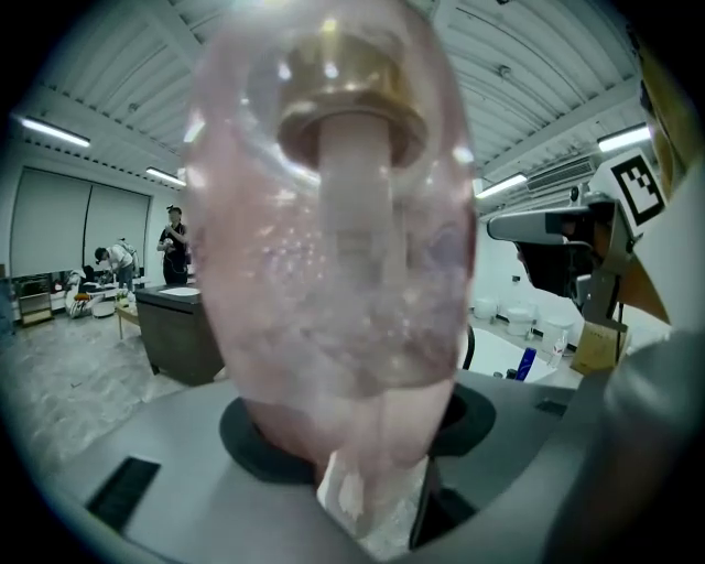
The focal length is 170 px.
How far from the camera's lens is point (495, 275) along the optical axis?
3478mm

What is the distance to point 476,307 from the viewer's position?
3267mm

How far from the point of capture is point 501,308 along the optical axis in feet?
10.59

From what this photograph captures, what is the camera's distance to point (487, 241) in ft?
11.87

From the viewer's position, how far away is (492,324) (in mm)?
2834

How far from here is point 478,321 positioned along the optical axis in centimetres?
302.3

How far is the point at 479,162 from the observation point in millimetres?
1989
